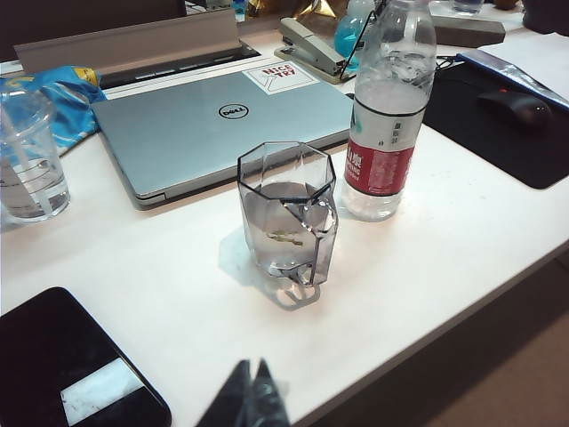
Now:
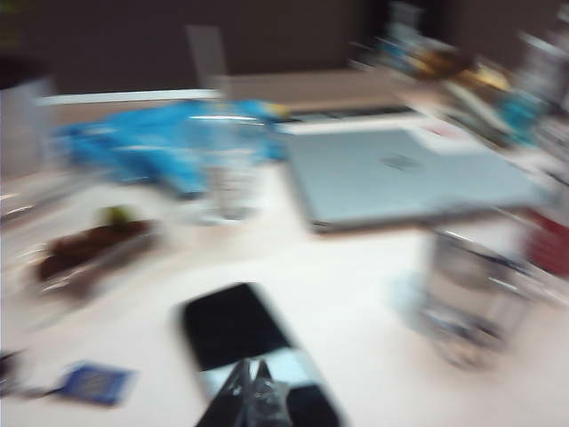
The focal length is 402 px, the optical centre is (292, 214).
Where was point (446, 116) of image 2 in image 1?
[283, 53]
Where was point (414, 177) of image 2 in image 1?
[245, 125]
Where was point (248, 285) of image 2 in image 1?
[59, 286]
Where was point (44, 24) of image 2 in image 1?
out of view
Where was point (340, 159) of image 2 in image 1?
[166, 120]
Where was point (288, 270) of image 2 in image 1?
[112, 257]
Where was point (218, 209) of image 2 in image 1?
[19, 207]
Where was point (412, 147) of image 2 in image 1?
[244, 93]
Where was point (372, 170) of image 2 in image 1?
[202, 126]
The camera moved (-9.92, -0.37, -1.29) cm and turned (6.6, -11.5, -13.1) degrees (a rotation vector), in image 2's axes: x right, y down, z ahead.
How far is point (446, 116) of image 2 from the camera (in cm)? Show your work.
In image 1: (283, 53)
Lens distortion: small
With the camera's turn undone = (283, 53) rotated by (-6.6, 11.5, 13.1) degrees = (394, 112)
Disparity in x = 394 - 446 = -52 px
Pixels from centre = 394 - 292 = 102 px
Depth = (focal length × move right - pixels from centre × move ahead) / disparity = (402 × (-9.92) - 102 × (-1.29)) / (-52) = (-3987.84 - (-131.58)) / (-52) = -3856.26 / (-52) = 74.2 cm
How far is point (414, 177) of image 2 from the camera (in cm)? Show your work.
In image 1: (245, 125)
Lens distortion: small
With the camera's turn undone = (245, 125) rotated by (-6.6, 11.5, 13.1) degrees = (341, 173)
Disparity in x = 341 - 414 = -73 px
Pixels from centre = 341 - 292 = 49 px
Depth = (focal length × move right - pixels from centre × move ahead) / disparity = (402 × (-9.92) - 49 × (-1.29)) / (-73) = (-3987.84 - (-63.21)) / (-73) = -3924.63 / (-73) = 53.8 cm
